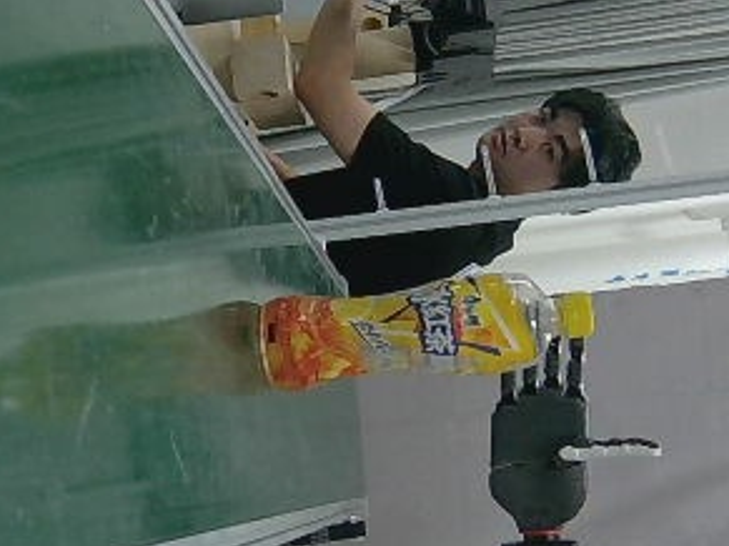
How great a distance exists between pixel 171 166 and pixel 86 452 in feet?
0.73

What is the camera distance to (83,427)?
37.9cm

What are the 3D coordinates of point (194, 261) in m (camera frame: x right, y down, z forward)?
(-0.089, -0.006, 0.596)

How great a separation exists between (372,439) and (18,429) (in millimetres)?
1435

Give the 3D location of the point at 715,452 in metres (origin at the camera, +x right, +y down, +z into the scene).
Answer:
(0.499, 0.257, 1.700)

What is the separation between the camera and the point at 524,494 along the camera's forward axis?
1.33 m

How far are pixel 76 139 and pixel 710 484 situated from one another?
4.776 ft

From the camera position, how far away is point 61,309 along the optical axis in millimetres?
371

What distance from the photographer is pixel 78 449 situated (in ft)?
1.23

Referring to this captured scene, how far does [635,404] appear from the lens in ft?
5.67

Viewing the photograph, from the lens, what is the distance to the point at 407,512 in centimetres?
171.2

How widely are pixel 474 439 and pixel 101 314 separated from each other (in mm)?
1366

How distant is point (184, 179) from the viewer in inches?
23.59

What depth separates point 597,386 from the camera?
174.0 centimetres

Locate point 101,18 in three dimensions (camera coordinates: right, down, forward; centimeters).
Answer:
(-10.5, -10.1, 45.7)

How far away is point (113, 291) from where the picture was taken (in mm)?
433
